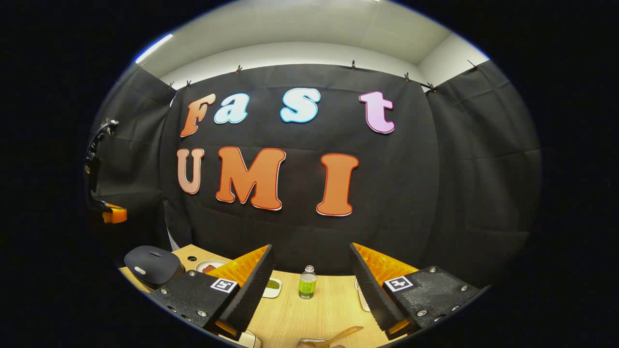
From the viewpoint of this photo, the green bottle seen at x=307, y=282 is 414 millimetres away.
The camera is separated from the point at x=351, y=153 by 694 millimetres.
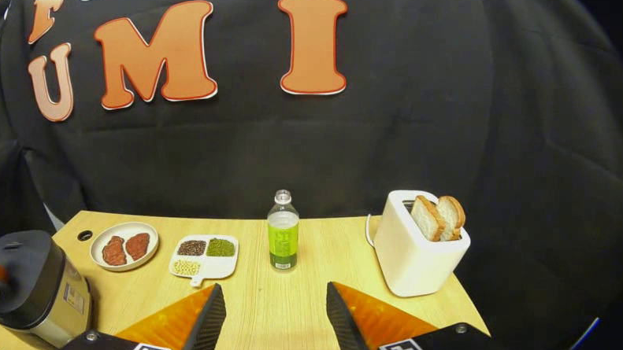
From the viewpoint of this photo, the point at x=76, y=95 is 481 millimetres away.
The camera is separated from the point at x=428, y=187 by 760 millimetres.
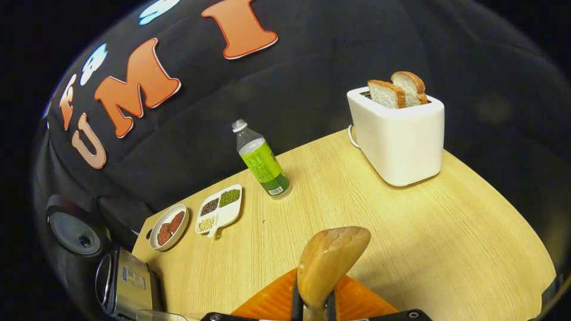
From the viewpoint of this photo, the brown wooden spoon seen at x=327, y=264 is 83 millimetres away.
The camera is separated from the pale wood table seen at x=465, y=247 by 146 millimetres.
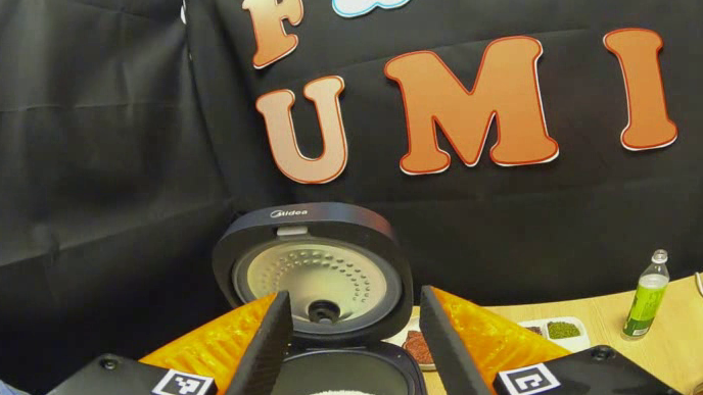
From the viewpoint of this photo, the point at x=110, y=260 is 660 millimetres away.
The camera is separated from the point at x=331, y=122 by 793 millimetres.
